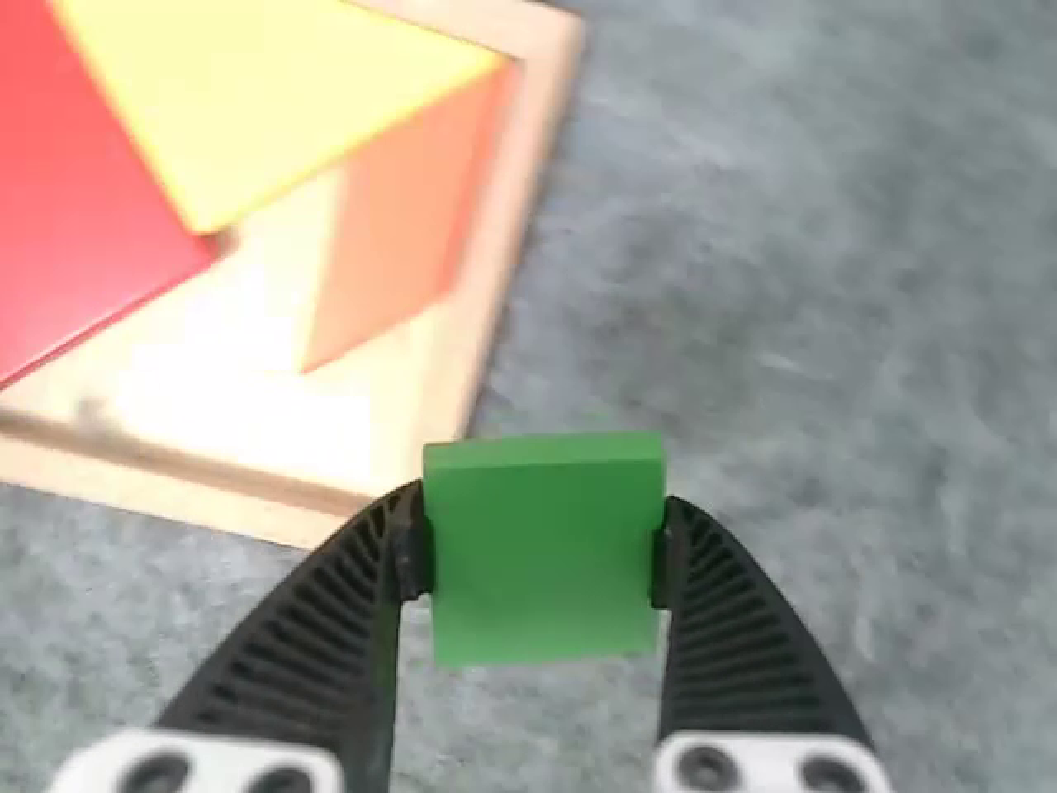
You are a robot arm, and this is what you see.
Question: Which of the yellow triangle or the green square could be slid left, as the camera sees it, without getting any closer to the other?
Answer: the yellow triangle

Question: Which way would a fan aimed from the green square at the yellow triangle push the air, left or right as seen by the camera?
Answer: left

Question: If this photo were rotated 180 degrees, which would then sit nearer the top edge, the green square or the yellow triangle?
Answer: the green square

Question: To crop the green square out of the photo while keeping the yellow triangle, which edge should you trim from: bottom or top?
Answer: bottom

